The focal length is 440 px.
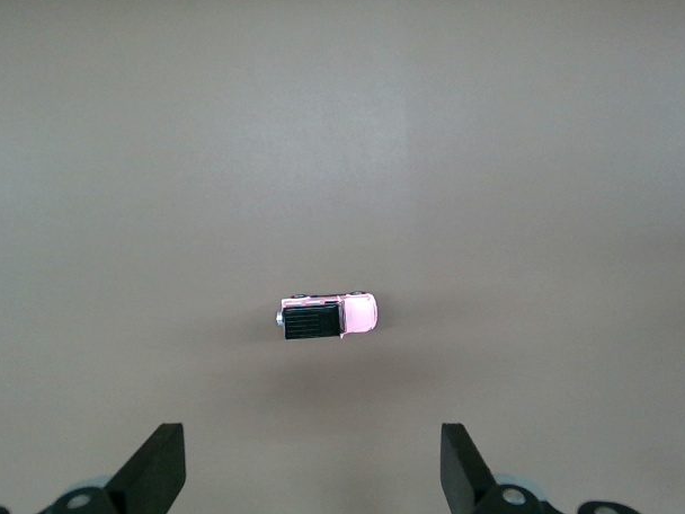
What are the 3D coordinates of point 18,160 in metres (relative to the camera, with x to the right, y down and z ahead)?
(-0.427, -0.127, 0.572)

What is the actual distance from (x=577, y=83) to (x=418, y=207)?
0.26 meters

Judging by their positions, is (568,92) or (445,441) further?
(568,92)

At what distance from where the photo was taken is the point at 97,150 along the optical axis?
0.57m

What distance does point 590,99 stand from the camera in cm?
57.1

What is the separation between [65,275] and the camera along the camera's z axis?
1.936 feet

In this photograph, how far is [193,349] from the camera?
23.78 inches

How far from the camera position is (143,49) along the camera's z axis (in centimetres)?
55.9

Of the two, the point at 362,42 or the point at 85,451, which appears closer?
the point at 362,42

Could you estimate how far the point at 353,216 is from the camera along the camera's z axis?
0.59m

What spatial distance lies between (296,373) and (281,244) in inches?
7.21

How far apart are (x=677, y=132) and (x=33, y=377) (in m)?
0.94

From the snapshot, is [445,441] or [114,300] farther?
[114,300]

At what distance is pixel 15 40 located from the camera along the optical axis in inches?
21.88

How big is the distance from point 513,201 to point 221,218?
0.39 meters

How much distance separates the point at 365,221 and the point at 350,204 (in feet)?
0.10

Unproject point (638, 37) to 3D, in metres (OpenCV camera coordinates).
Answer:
(0.379, -0.281, 0.563)

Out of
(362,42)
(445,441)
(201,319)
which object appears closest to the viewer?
(445,441)

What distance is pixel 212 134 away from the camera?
22.54 inches

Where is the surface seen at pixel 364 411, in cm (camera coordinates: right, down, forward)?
(3.1, 22.1, 61.6)

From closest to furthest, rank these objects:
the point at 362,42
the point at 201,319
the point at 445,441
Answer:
the point at 445,441
the point at 362,42
the point at 201,319

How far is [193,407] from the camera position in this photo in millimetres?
613

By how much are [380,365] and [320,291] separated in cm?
13.5
